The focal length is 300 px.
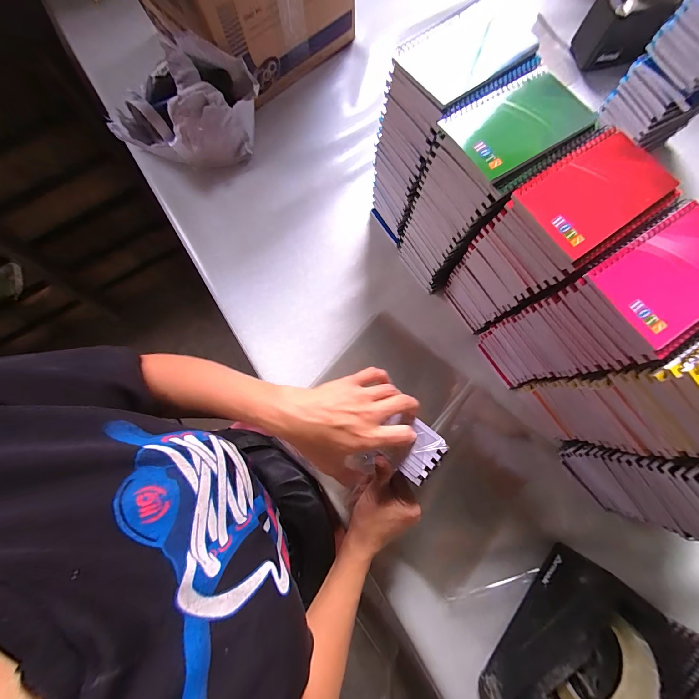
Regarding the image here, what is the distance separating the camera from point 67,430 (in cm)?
19.4

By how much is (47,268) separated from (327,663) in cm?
138.1

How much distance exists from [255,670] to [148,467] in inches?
5.51

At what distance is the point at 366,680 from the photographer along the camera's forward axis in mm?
992

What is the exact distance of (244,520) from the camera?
24.3 centimetres

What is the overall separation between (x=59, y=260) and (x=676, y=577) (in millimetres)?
1685

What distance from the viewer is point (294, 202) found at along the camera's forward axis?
1.754 feet

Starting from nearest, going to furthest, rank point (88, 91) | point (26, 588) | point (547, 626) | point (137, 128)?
1. point (26, 588)
2. point (547, 626)
3. point (137, 128)
4. point (88, 91)

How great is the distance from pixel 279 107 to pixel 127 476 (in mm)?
663

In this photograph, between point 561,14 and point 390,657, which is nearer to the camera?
point 561,14

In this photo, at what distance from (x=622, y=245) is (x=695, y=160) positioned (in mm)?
531

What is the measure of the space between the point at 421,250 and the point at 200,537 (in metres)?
0.425

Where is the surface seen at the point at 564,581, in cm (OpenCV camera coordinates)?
(26.0, 28.1, 36.9)

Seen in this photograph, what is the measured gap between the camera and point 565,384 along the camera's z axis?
36.0 cm

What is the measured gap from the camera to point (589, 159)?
281 millimetres

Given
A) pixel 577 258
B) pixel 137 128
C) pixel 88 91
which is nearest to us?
pixel 577 258

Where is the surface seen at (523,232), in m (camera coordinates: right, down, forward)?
(0.167, -0.112, 0.292)

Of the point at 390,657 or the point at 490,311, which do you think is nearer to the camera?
the point at 490,311

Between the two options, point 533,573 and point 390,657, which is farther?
point 390,657

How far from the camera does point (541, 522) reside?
41.8 centimetres

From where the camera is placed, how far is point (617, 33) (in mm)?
522

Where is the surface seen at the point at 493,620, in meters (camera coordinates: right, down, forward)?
(0.186, 0.350, 0.393)

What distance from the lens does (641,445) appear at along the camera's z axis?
310mm
